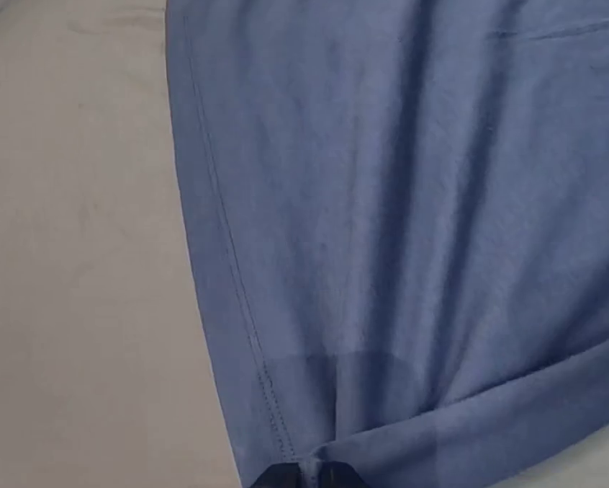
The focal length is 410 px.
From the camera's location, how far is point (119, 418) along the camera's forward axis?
0.446ft

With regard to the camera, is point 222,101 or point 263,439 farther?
point 222,101

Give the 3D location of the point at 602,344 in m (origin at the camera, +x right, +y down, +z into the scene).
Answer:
(0.088, 0.027, 0.097)

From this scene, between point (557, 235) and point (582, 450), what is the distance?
0.070 m

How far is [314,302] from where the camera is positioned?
13.6 cm

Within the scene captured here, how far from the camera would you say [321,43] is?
0.210m

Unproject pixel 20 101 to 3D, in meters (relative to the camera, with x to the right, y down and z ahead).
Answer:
(-0.279, -0.149, 0.330)

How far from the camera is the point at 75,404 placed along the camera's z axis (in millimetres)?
144

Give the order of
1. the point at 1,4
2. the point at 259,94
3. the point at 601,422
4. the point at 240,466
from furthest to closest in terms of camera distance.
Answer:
the point at 1,4 → the point at 259,94 → the point at 240,466 → the point at 601,422

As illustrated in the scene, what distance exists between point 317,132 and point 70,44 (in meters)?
0.350

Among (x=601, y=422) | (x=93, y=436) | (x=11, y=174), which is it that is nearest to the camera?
(x=601, y=422)

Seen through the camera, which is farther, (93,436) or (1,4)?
(1,4)

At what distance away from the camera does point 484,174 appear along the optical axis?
0.463 ft

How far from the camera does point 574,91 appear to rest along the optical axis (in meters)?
0.149

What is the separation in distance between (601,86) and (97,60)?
0.356m

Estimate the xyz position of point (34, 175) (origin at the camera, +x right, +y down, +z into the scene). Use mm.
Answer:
(-186, -52, 243)

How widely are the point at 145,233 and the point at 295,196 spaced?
7.2cm

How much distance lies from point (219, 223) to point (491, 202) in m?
0.106

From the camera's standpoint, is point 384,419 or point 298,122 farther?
point 298,122

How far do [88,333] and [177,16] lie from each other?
25.7 centimetres

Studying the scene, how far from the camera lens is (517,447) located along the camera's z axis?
0.308 ft

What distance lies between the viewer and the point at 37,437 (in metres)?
0.142

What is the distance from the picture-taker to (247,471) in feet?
0.372
